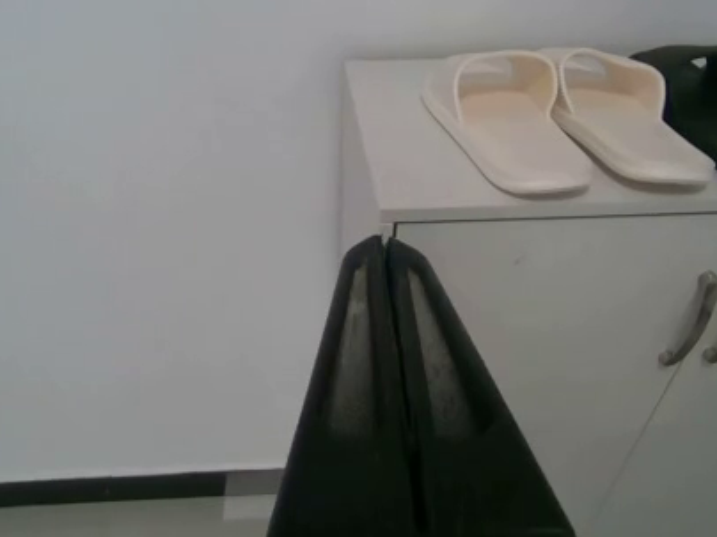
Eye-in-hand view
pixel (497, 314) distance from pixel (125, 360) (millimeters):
521
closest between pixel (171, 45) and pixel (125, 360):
pixel (171, 45)
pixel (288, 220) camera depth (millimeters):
628
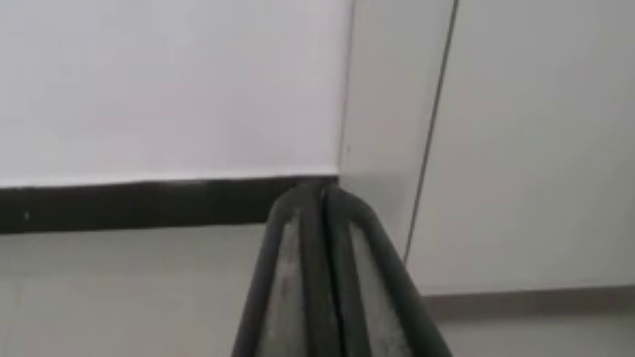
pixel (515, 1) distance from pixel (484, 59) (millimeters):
40
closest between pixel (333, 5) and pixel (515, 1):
pixel (515, 1)
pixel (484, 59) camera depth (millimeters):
476
